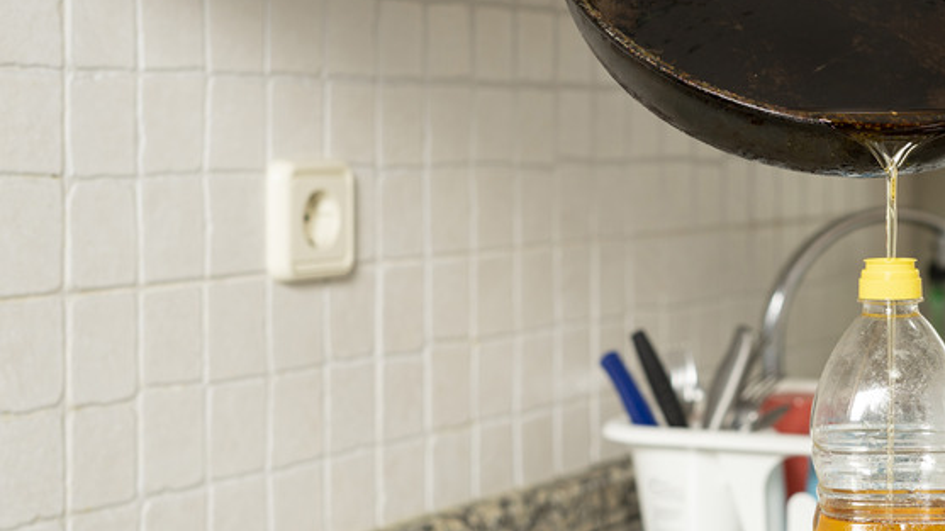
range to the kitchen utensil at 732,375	189 centimetres
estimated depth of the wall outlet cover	171 centimetres
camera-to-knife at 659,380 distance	187 centimetres
